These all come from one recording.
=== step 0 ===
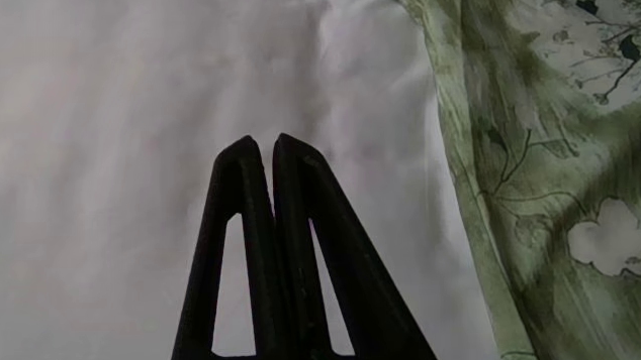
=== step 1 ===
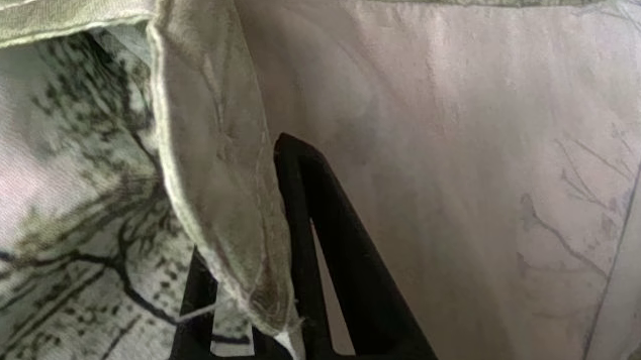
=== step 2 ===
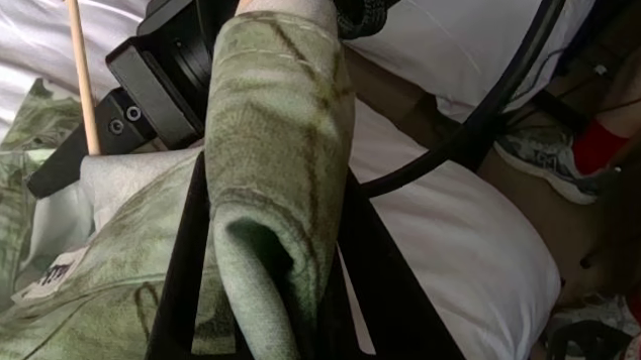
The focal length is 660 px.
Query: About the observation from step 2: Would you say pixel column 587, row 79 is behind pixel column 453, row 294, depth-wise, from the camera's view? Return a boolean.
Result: true
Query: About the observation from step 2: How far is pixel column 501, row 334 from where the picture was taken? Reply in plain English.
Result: The depth is 599 mm.
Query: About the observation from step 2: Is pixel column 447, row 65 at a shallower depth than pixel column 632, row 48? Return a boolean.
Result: true
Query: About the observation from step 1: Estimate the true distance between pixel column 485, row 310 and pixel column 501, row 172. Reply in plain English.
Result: Looks like 41 mm.
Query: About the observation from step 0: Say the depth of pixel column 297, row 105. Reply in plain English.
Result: The camera is 393 mm from pixel column 297, row 105.
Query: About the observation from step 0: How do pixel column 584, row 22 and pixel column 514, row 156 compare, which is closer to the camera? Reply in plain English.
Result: pixel column 514, row 156
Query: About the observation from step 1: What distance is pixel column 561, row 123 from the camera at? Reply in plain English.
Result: Somewhere near 218 mm.
